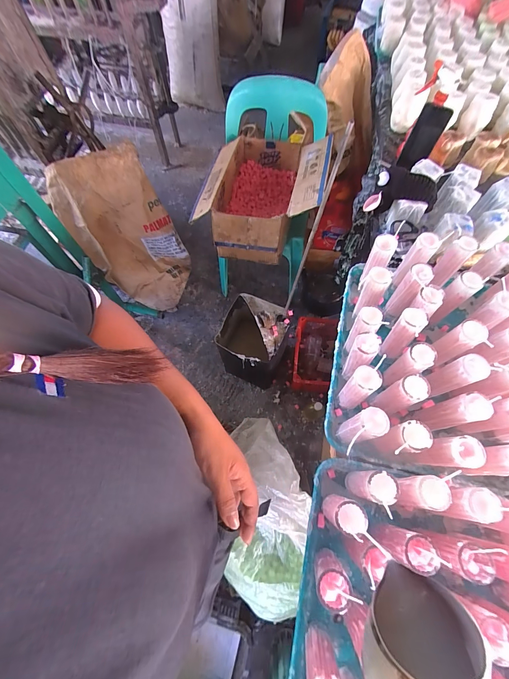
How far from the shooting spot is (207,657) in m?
0.978

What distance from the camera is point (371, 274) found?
0.535m

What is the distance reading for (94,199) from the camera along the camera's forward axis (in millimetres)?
1168

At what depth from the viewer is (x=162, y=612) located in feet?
0.582

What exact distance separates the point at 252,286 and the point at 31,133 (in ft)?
3.884

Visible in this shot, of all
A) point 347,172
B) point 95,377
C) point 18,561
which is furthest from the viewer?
point 347,172

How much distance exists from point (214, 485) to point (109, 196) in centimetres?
129.7

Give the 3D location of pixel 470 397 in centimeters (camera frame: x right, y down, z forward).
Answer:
(31.9, 8.6, 42.9)

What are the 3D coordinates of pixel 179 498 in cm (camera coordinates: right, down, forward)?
(-5.9, 12.4, 22.7)

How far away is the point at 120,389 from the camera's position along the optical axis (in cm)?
22.4

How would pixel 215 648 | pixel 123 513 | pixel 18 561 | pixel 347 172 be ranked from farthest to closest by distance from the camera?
pixel 347 172, pixel 215 648, pixel 123 513, pixel 18 561

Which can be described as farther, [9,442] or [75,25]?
[75,25]

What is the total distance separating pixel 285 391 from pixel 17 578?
1262 mm

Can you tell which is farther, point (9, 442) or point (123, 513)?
point (123, 513)

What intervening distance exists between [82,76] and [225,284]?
1.400 m

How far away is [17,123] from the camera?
3.898 ft

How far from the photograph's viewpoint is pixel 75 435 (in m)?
0.179

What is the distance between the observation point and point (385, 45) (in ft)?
4.081

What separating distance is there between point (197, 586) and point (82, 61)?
2252 mm

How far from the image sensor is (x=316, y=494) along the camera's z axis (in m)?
0.521

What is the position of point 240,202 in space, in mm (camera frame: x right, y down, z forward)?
(-58, -576, 1224)

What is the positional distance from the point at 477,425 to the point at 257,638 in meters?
1.101

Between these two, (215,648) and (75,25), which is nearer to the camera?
(215,648)
